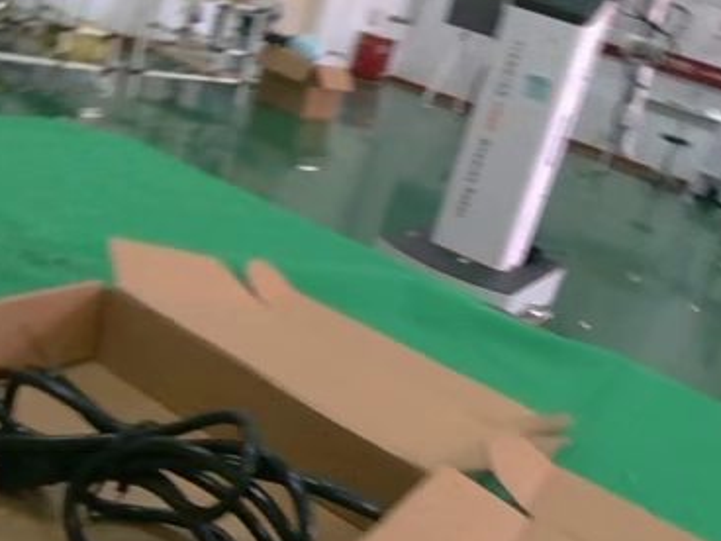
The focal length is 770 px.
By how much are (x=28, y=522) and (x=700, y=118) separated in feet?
20.38

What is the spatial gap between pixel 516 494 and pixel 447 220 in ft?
7.39

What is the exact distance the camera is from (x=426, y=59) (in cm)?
688.6

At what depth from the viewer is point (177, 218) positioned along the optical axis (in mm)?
783

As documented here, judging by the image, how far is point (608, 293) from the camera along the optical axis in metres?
3.50

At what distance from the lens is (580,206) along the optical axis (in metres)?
4.94

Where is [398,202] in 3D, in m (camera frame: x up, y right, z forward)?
(0.353, 0.204, 4.002)

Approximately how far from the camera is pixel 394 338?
657 millimetres

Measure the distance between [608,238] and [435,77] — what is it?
9.953 feet

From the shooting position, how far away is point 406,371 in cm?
59.5

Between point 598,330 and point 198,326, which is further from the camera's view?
point 598,330

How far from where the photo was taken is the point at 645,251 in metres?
4.32

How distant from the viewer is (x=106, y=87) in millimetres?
4641

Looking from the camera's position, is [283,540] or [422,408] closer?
[283,540]

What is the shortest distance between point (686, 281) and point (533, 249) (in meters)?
1.56

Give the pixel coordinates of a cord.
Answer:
(134,467)

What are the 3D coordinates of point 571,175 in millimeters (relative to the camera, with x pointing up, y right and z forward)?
(718, 1593, 5679)

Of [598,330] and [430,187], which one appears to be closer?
[598,330]
